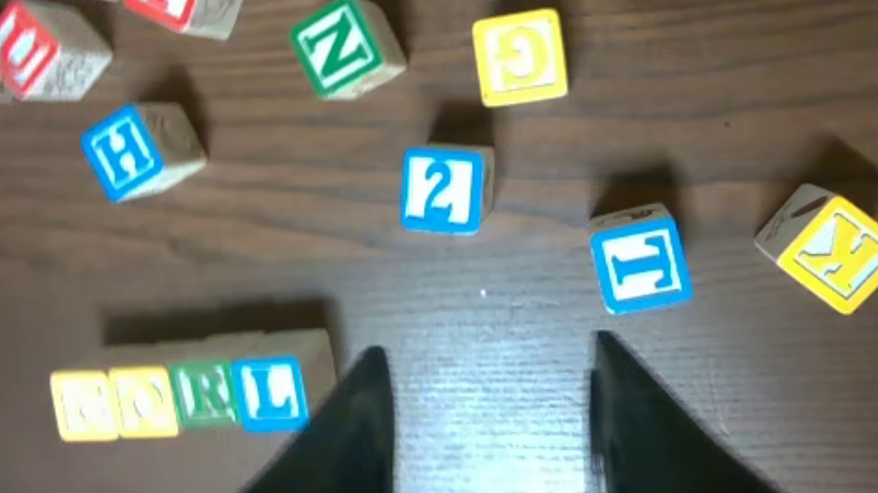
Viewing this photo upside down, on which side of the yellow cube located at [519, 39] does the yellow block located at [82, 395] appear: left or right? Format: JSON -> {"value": "right"}
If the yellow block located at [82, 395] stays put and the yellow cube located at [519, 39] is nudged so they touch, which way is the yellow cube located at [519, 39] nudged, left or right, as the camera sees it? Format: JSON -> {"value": "left"}
